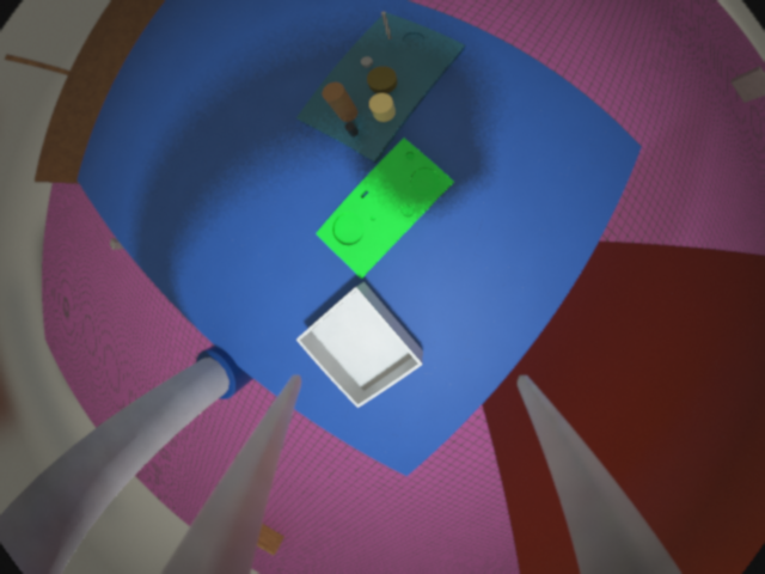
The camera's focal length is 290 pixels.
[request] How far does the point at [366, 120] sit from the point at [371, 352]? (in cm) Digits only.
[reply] 28.9
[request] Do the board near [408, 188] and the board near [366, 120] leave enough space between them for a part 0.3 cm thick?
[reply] Yep
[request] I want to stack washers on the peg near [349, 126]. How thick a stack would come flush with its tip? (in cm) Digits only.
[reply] 2.1
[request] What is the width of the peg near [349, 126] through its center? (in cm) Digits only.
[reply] 1.2
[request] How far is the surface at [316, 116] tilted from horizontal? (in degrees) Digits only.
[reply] 0
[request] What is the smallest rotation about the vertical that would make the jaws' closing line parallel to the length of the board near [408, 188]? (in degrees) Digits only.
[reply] 48
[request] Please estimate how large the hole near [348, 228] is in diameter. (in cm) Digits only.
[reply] 3.9
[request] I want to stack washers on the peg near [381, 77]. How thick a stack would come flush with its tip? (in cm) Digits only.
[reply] 1.4
